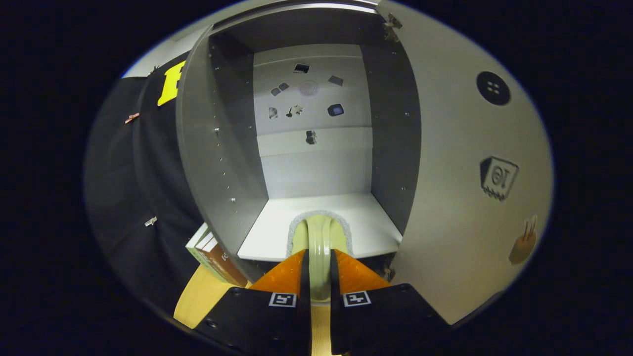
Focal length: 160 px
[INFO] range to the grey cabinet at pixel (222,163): 29.4 centimeters
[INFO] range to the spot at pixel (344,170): 53.1 centimeters
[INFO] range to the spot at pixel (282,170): 53.2 centimeters
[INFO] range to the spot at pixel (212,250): 36.2 centimeters
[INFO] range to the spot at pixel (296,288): 8.2 centimeters
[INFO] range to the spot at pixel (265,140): 48.6 centimeters
